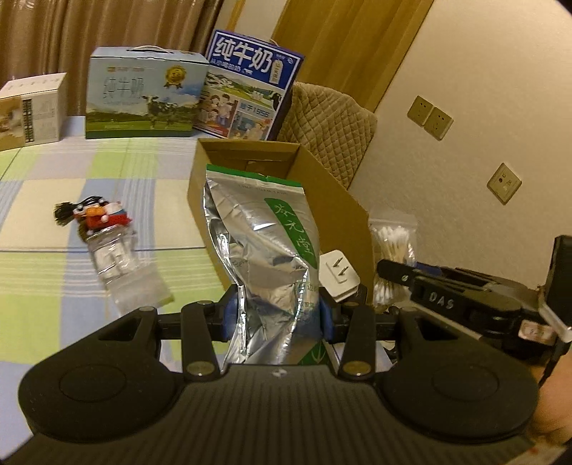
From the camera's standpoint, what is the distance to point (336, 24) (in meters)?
0.602

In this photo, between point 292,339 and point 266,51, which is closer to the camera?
point 292,339

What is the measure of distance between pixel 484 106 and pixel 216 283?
838 millimetres

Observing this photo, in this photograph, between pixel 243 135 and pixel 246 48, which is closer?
pixel 246 48

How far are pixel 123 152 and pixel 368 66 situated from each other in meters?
0.788

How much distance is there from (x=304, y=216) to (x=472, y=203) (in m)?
0.730

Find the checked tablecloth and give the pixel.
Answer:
[43,272]

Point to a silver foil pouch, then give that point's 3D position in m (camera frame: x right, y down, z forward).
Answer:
[263,258], at (-0.008, 0.016, 0.137)

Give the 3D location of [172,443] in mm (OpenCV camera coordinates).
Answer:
(-20, 41, 35)

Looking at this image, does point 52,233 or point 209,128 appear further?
point 209,128

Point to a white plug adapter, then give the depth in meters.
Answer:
(338, 274), 0.306 meters

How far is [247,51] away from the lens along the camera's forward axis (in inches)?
20.28

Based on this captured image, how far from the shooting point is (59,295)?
0.823ft

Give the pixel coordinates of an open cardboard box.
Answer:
(343,207)

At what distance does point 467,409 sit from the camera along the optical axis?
37mm

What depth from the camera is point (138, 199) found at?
422mm

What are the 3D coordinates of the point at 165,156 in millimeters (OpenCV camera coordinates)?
(-250, -155, 532)

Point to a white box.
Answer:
(32, 107)

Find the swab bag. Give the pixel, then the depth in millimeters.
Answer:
(393, 250), 241 millimeters

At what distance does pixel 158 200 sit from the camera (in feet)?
1.447

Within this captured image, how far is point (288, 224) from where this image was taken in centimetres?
15.0

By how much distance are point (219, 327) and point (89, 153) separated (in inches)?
21.86

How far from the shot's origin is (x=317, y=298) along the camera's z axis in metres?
0.127
